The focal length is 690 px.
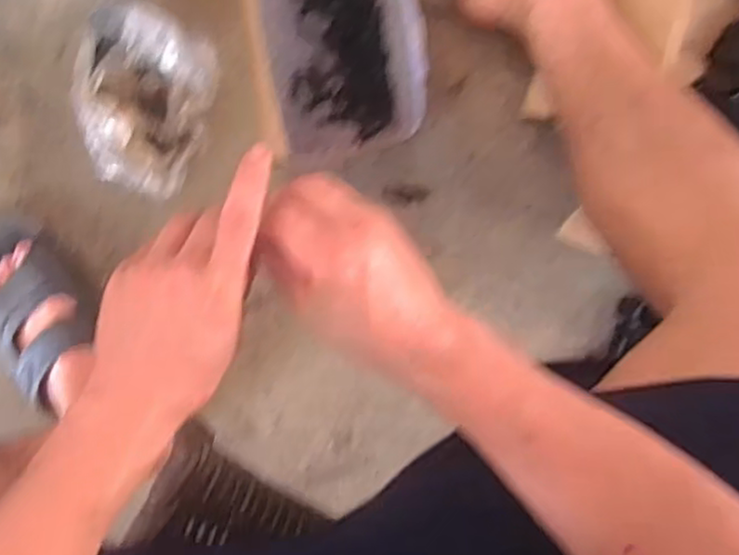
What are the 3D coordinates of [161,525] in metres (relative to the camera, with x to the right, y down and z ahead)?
(-0.158, 0.185, 0.509)

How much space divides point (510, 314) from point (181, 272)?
471 mm

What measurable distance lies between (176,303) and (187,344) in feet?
0.081

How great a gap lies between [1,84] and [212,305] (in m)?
0.396

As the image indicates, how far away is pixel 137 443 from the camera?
14.92 inches

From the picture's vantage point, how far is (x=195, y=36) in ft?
2.087

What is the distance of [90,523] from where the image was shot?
1.184 feet

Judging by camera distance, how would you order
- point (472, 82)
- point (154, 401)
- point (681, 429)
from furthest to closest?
1. point (472, 82)
2. point (681, 429)
3. point (154, 401)

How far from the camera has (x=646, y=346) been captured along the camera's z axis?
1.691 feet

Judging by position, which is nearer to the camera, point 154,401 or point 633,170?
point 154,401

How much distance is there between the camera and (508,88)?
2.415 ft

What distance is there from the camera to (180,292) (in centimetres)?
37.7

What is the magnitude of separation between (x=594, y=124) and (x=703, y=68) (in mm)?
276

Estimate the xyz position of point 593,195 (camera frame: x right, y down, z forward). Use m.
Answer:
(0.170, -0.067, 0.582)

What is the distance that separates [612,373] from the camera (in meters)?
0.527

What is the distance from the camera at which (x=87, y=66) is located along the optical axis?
609 millimetres

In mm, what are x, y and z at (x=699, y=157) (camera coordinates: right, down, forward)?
(230, -89, 541)

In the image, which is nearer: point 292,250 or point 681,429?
point 292,250

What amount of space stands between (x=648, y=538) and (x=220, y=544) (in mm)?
290

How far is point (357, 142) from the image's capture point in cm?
70.8

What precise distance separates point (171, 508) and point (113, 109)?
1.197 feet

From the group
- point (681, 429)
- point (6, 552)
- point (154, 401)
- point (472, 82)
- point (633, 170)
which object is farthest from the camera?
point (472, 82)

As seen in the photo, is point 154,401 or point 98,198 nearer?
point 154,401
